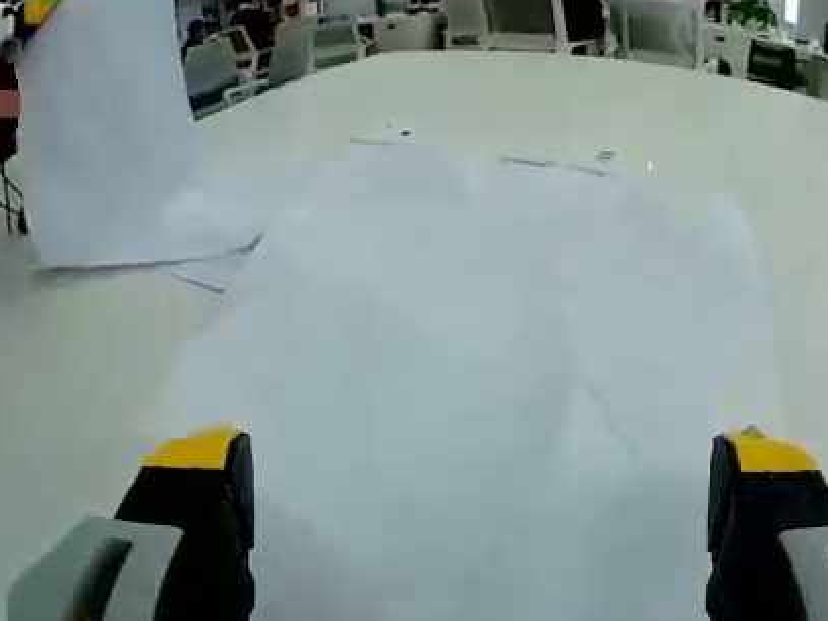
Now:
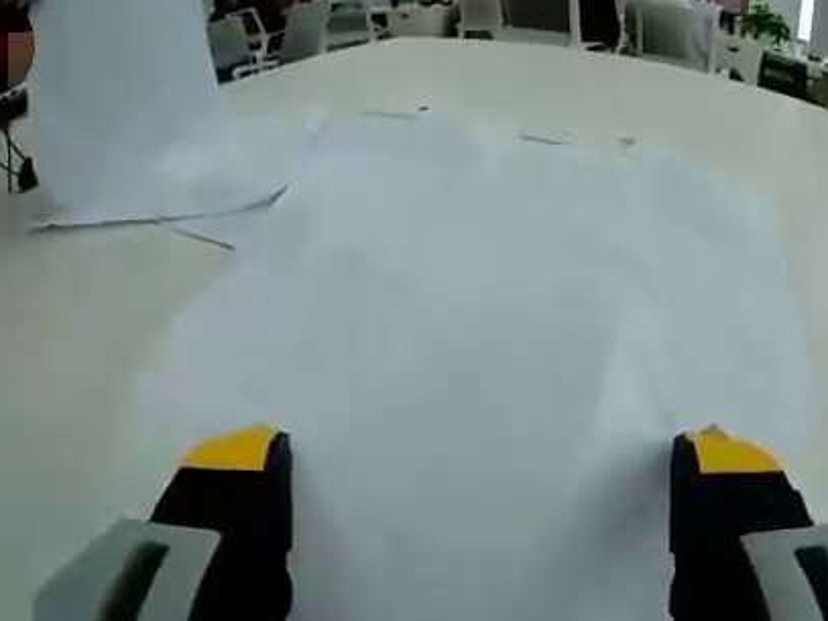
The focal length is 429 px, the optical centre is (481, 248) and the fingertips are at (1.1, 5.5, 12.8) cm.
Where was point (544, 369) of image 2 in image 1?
[518, 393]
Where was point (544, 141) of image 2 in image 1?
[525, 162]
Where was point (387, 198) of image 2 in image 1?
[367, 235]
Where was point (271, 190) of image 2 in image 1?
[257, 231]
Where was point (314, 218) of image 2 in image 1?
[299, 256]
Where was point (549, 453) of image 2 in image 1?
[526, 467]
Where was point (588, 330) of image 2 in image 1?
[561, 354]
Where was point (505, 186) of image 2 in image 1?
[483, 215]
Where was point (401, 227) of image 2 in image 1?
[381, 264]
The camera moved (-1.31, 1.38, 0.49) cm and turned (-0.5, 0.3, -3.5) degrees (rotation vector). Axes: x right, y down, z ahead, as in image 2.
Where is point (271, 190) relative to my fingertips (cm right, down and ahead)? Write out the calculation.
In image 1: (257, 231)
Lens distortion: too large to triangulate
Depth ≈ 25.9 cm
Right of the camera ≈ -13.9 cm
Down from the camera ≈ -3.9 cm
Offset = (right, down, depth) − fingertips = (-13.9, -3.9, 25.9) − (1.1, 5.5, 12.8) = (-15.0, -9.4, 13.1) cm
If I closed now, would that point be between the fingertips? no
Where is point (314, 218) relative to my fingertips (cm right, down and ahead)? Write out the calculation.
In image 1: (299, 256)
Lens distortion: too large to triangulate
Depth ≈ 22.8 cm
Right of the camera ≈ -9.4 cm
Down from the camera ≈ -1.7 cm
Offset = (right, down, depth) − fingertips = (-9.4, -1.7, 22.8) − (1.1, 5.5, 12.8) = (-10.5, -7.2, 10.0) cm
If I closed now, would that point be between the fingertips? no
